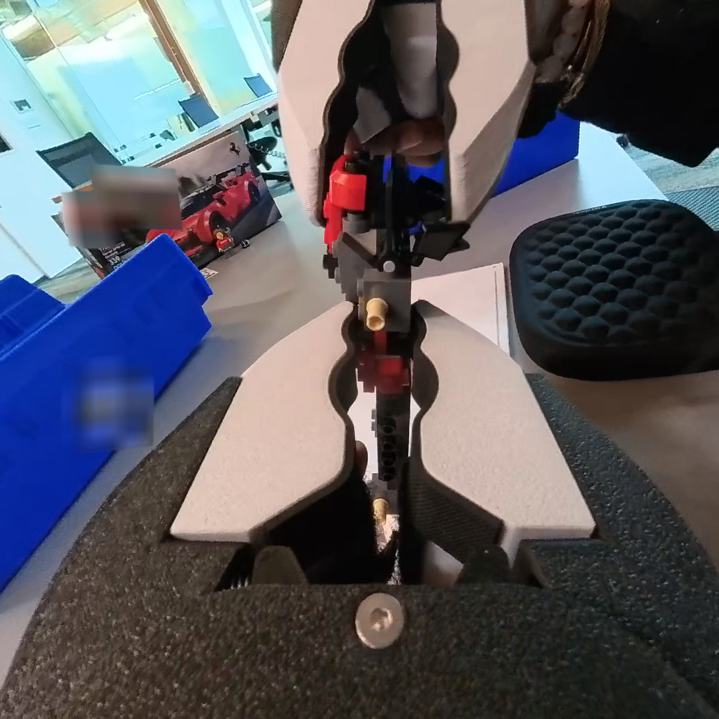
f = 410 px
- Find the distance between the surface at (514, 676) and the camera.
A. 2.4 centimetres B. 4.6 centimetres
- B
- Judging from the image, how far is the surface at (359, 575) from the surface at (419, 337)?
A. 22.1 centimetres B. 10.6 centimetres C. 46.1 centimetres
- B
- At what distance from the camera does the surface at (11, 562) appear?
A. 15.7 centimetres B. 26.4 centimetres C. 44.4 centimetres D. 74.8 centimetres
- B
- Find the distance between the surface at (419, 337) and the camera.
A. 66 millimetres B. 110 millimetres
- B
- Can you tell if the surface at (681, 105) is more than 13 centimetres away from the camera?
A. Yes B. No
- A
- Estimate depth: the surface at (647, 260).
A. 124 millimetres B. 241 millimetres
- B
